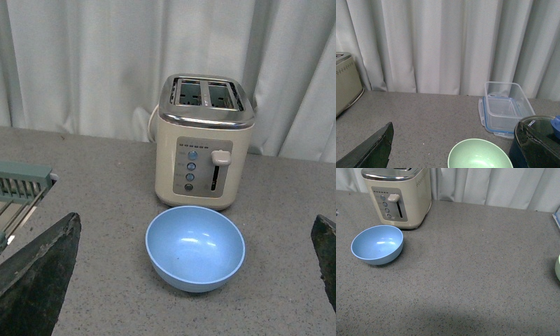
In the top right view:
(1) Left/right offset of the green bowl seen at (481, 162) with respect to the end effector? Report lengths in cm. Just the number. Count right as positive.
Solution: +9.2
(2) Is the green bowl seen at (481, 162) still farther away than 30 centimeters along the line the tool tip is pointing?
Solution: nope
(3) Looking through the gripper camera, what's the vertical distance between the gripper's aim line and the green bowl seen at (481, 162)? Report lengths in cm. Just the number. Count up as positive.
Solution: -25.7
